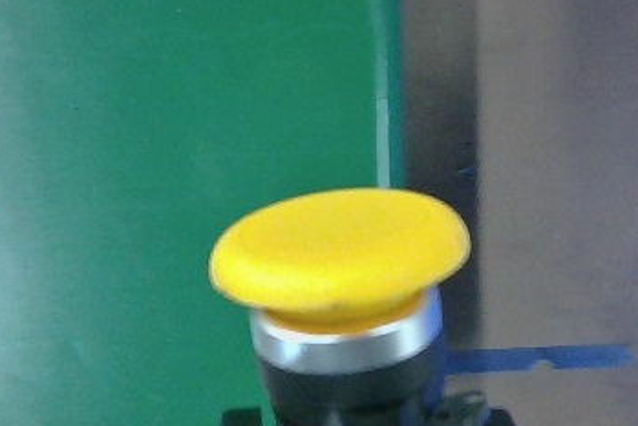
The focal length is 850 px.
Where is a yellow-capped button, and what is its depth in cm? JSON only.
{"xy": [337, 262], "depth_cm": 14.1}
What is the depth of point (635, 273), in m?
0.345
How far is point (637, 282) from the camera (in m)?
0.346
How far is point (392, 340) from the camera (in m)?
0.137
